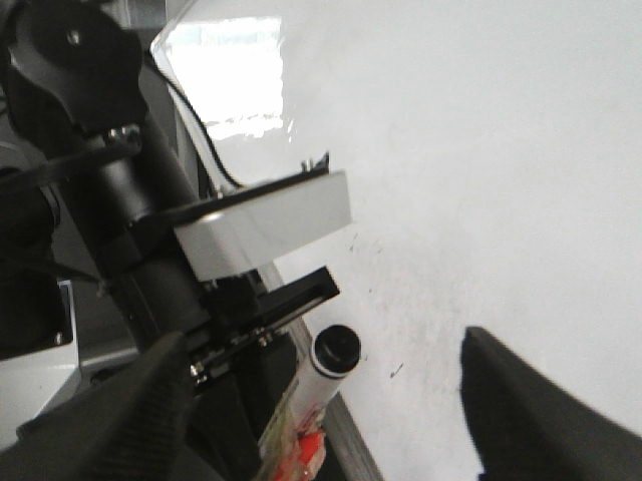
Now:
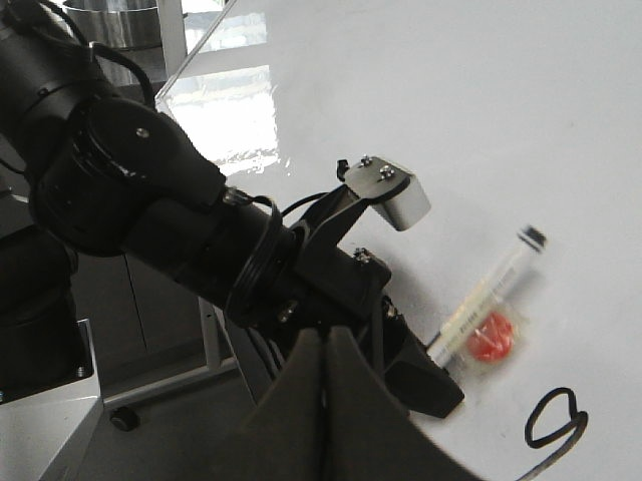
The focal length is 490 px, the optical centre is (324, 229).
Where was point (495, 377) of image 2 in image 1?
hidden
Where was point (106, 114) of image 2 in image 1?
moved
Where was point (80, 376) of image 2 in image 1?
[58, 342]
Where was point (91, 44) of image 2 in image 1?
moved
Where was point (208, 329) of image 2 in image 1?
hidden
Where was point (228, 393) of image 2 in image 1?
hidden
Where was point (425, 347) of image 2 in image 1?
moved
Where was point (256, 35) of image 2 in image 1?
out of view
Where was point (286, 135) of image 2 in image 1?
[291, 96]
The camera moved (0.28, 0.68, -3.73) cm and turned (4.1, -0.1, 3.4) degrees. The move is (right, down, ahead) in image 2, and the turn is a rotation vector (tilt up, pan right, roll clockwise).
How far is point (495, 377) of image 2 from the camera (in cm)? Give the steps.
Same point in image 1: hidden, so can't triangulate
Depth ≈ 30.0 cm
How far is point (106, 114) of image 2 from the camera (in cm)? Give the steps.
Same point in image 1: it moved, so can't triangulate
Depth ≈ 21.2 cm
